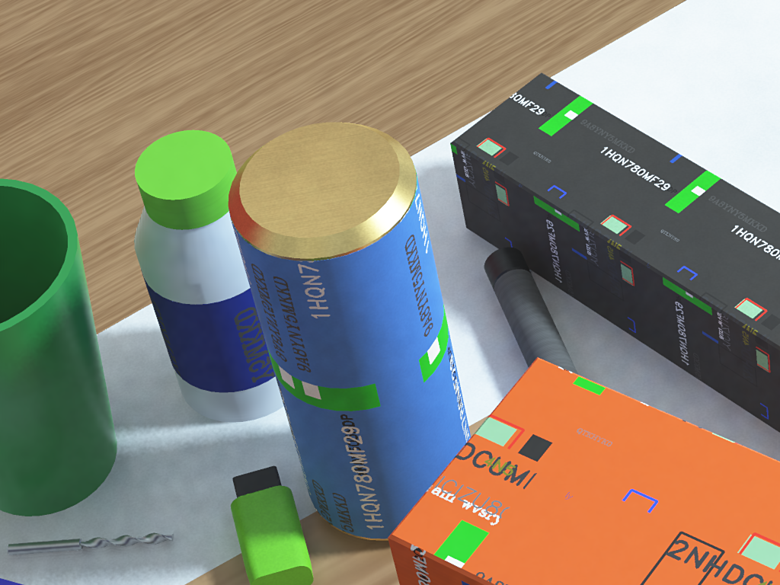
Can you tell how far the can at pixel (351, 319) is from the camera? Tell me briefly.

71.9 cm from the camera.

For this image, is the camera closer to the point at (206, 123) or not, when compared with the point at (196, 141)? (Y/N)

N

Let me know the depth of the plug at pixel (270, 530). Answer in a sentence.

That's 79.1 cm.

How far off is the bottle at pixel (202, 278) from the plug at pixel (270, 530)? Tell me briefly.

Straight line: 8.0 cm.

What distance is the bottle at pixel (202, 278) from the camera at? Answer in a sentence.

Its depth is about 79.1 cm.

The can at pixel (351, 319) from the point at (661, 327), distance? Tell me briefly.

Around 14.0 cm, point to point.

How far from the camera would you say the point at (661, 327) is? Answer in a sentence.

The camera is 81.9 cm from the point at (661, 327).

